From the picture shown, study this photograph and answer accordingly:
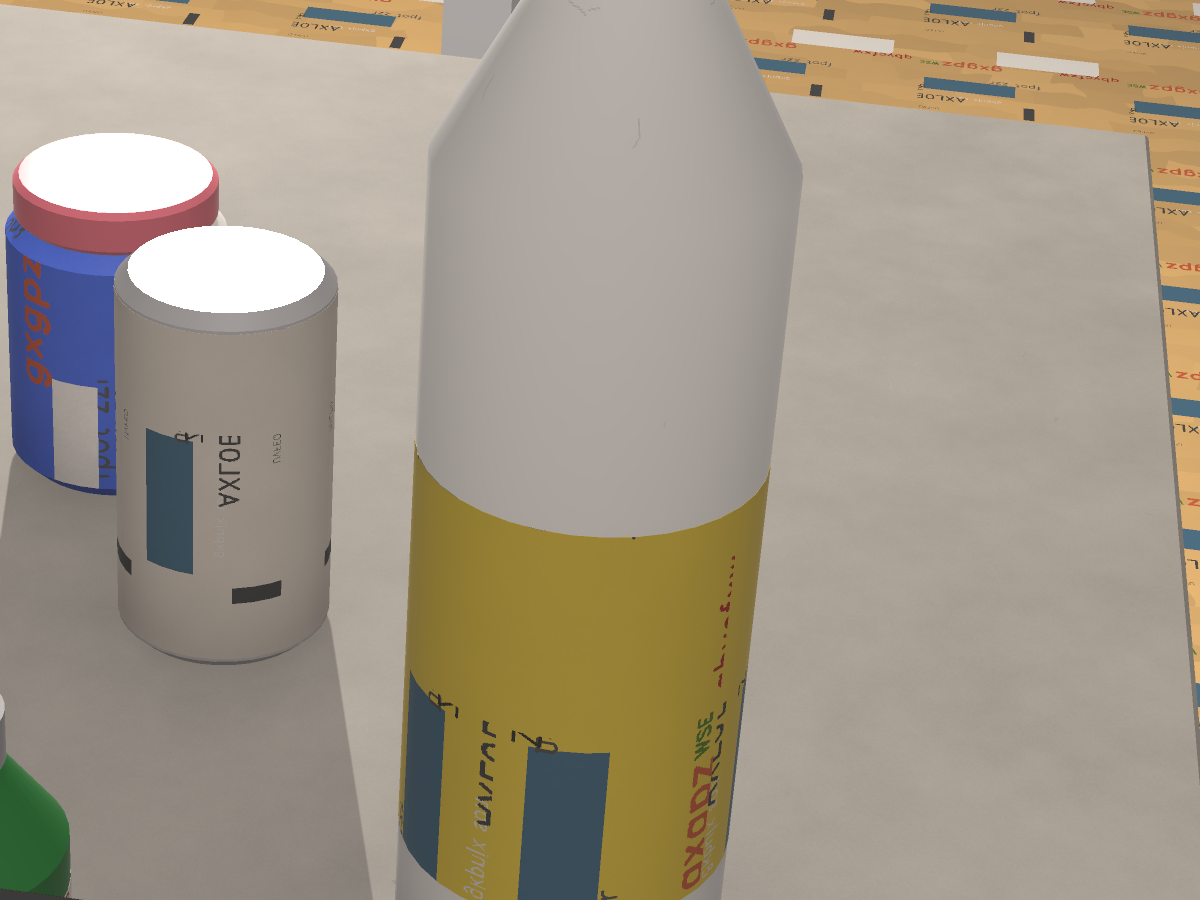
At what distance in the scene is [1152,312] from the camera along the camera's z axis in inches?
45.84

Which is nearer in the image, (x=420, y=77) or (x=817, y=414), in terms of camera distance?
(x=817, y=414)

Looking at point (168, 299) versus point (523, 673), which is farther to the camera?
point (168, 299)

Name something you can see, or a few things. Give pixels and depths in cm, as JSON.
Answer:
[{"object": "can", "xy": [224, 442], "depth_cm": 86.2}]

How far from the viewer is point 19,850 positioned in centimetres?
67.5

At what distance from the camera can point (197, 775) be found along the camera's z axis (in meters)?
0.855

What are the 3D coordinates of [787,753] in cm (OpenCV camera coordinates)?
(5.7, 9.1, 88.6)

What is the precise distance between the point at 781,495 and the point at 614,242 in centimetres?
37.8

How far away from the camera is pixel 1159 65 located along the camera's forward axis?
3.917m

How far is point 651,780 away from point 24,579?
291 millimetres

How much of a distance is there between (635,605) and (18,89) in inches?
26.09

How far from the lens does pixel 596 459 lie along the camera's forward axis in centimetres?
67.8

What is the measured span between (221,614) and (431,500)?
19.9 centimetres

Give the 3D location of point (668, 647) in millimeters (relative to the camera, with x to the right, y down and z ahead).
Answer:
(17, 48, 710)

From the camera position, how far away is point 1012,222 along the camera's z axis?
1229 mm

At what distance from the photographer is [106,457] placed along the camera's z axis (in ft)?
3.195

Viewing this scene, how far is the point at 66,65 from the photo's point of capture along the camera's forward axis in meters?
1.304

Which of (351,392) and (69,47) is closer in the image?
(351,392)
